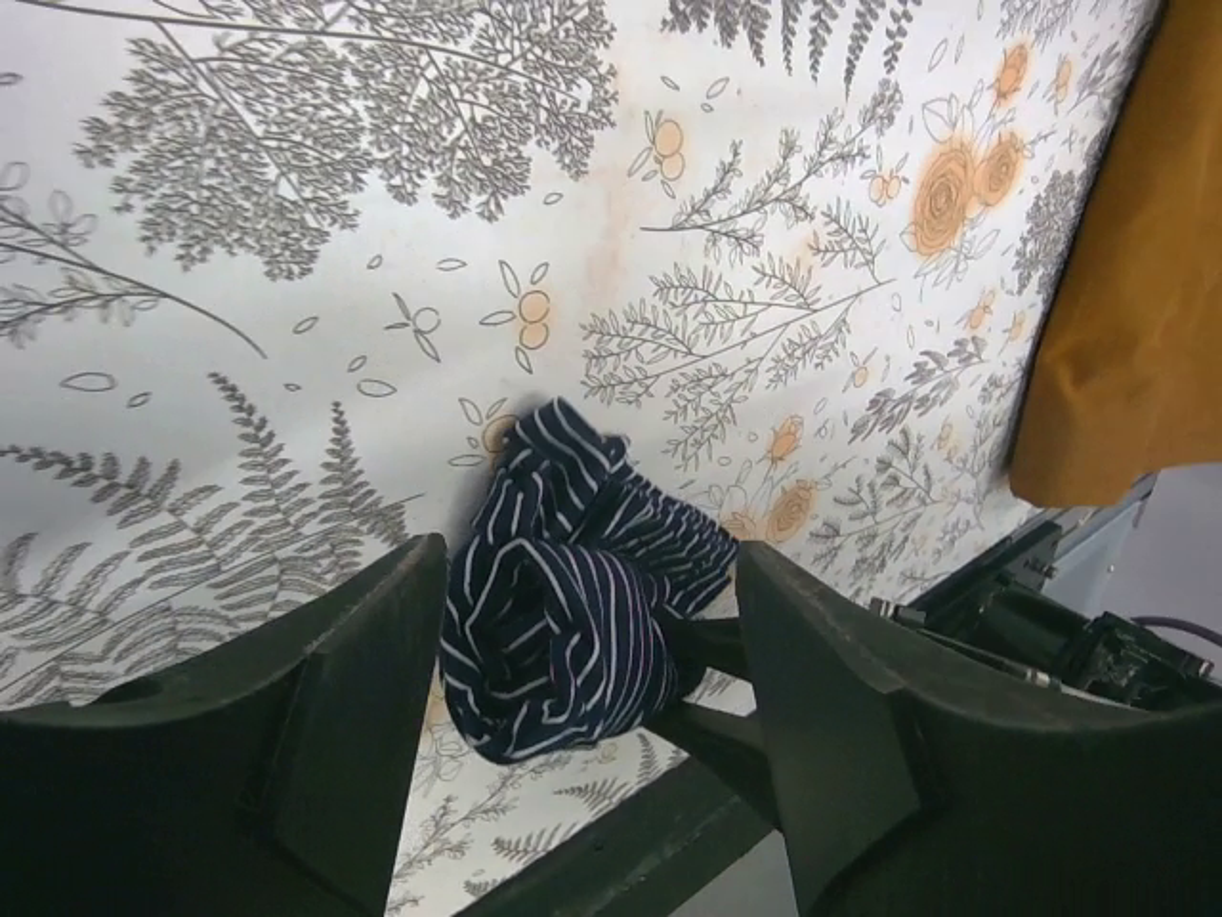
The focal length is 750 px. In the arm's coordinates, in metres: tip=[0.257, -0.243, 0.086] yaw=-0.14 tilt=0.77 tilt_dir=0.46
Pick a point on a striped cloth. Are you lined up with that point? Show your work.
Striped cloth: at (583, 554)
Where the gripper would land if lowered straight down: (424, 438)
Offset right in the image: about 0.032 m
Offset up in the image: about -0.037 m
Image right, in the arm's axes = (cos(yaw), sin(yaw)) = (cos(-0.14), sin(-0.14)) = (0.990, -0.140)
Image up, in the arm's axes = (-sin(yaw), cos(yaw)) = (0.140, 0.990)
Move = offset right * image right + offset up * image up = 0.032 * (0.990, -0.140) + (-0.037) * (0.140, 0.990) = (0.026, -0.041) m
New position = tip + move = (0.257, -0.243) + (0.026, -0.041) = (0.283, -0.284) m
Length of the move = sqrt(0.026^2 + (-0.041)^2) = 0.049 m
Lined up (within 0.02 m)? 0.049 >= 0.02, so no
